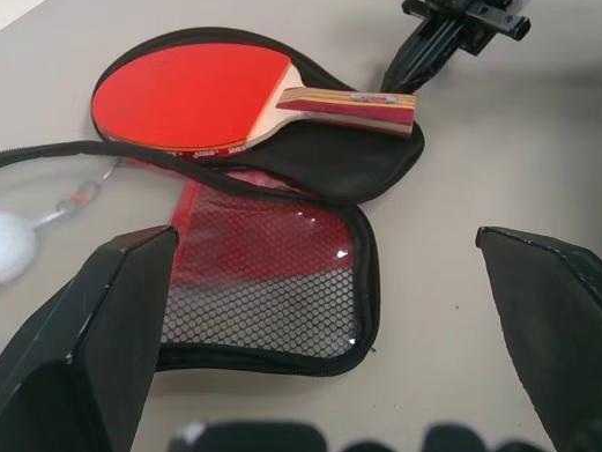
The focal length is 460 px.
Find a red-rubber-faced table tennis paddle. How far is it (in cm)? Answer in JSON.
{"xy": [195, 101], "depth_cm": 34.5}
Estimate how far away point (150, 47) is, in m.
0.413
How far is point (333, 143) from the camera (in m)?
0.312
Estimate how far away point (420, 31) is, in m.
0.332
